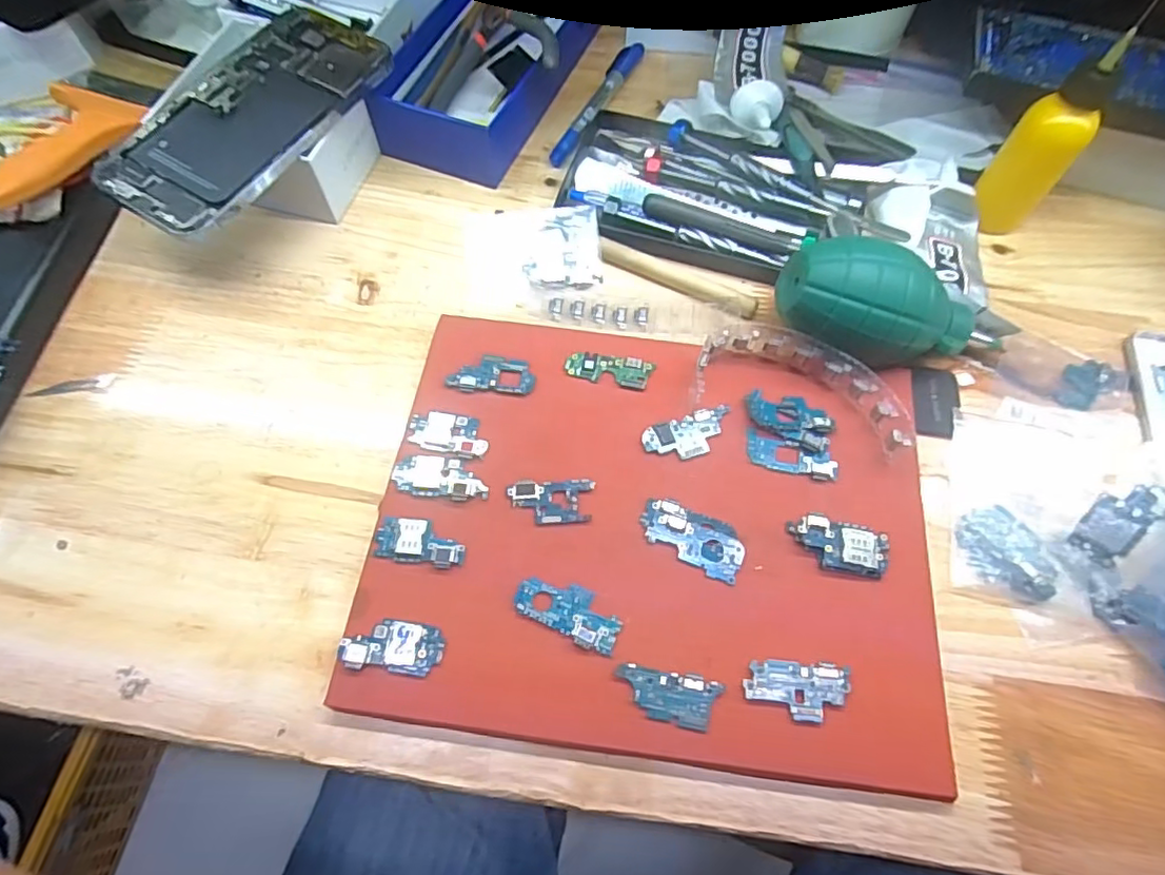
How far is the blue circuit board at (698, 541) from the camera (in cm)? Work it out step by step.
Edges: (640, 517), (743, 561)
True size ≈ 5.0 cm
Size in the image = √((743 − 640)² + (561 − 517)²) = 112 px
Focal length ≈ 610 px
Depth = focal length × true size ÷ size in the image = 610 × 5.0 ÷ 112 = 27.2 cm
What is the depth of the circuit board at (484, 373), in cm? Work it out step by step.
Edges: (445, 377), (535, 384)
True size ≈ 4.5 cm
Size in the image = √((535 − 445)² + (384 − 377)²) = 90 px
Depth = focal length × true size ÷ size in the image = 610 × 4.5 ÷ 90 = 30.5 cm
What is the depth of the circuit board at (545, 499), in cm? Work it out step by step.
Edges: (505, 492), (593, 489)
True size ≈ 4.0 cm
Size in the image = √((593 − 505)² + (492 − 489)²) = 88 px
Depth = focal length × true size ÷ size in the image = 610 × 4.0 ÷ 88 = 27.7 cm
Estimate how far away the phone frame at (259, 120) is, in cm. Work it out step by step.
Edges: (140, 217), (348, 24)
True size ≈ 15.5 cm
Size in the image = √((348 − 140)² + (217 − 24)²) = 284 px
Depth = focal length × true size ÷ size in the image = 610 × 15.5 ÷ 284 = 33.3 cm
